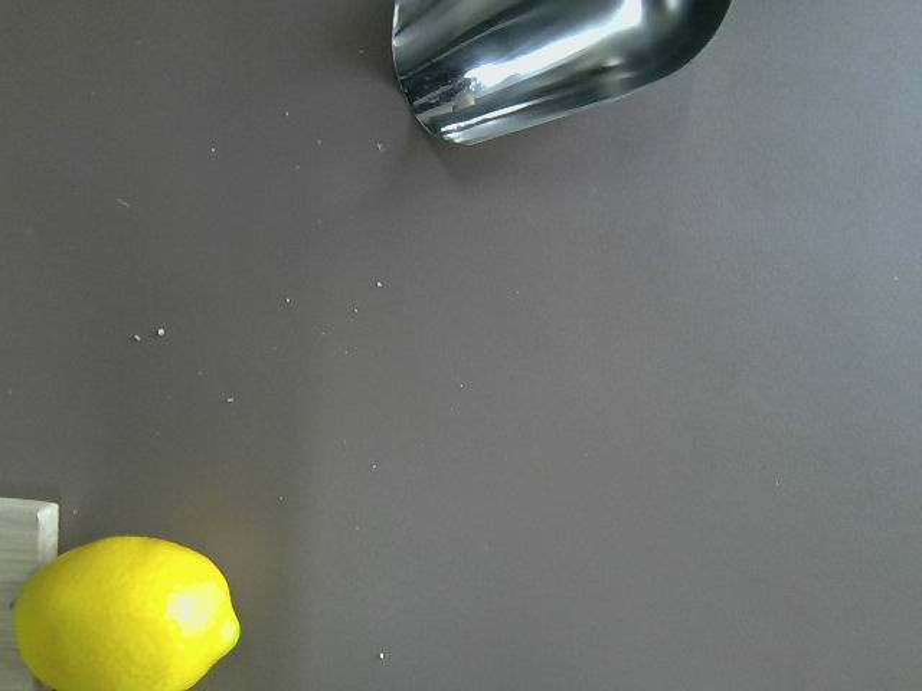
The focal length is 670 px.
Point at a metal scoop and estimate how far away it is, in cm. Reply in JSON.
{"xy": [487, 68], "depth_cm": 29.1}
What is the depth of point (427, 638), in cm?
33.3
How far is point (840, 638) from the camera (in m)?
0.35
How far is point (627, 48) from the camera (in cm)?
28.5
